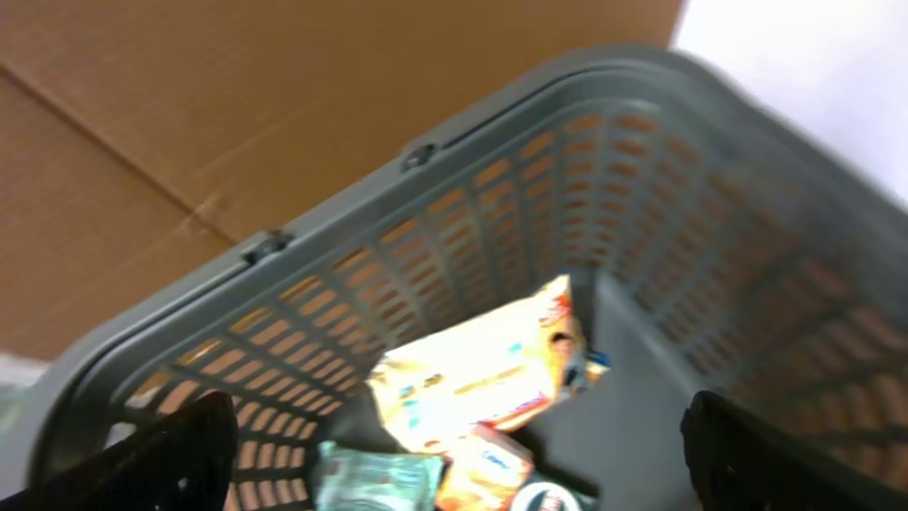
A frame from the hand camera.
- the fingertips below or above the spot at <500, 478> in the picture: above
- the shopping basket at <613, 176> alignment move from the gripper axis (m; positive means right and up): (+0.12, -0.03)
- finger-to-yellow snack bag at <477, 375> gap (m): 0.32
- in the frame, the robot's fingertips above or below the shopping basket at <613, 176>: below
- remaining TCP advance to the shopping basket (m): 0.27
